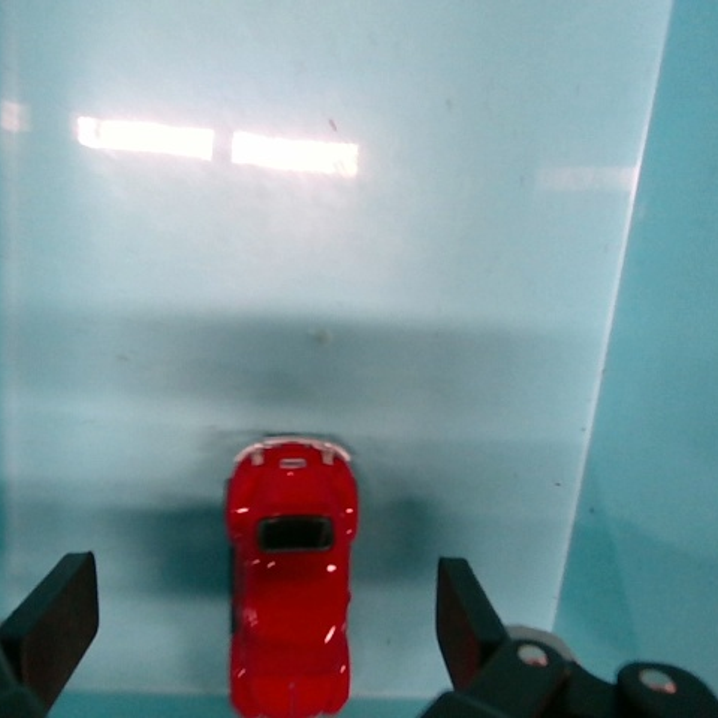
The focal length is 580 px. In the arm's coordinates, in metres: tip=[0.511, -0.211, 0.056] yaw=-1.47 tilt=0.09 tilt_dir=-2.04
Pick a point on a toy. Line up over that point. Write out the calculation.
Toy: pixel (261, 600)
Going straight down, the gripper lands at: (270, 540)
Offset right in the image: about -0.003 m
Offset up in the image: about -0.023 m
Image right, in the arm's axes = (cos(yaw), sin(yaw)) = (cos(-1.47), sin(-1.47)) = (0.101, -0.995)
Image up, in the arm's axes = (-sin(yaw), cos(yaw)) = (0.995, 0.101)
Move = offset right * image right + offset up * image up = -0.003 * (0.101, -0.995) + (-0.023) * (0.995, 0.101) = (-0.023, 0.001) m
Goal = tip + move = (0.511, -0.211) + (-0.023, 0.001) = (0.488, -0.210) m
Distance to move = sqrt((-0.023)^2 + 0.001^2) = 0.023 m
Lined up already (within 0.02 m)? 0.023 >= 0.02, so no
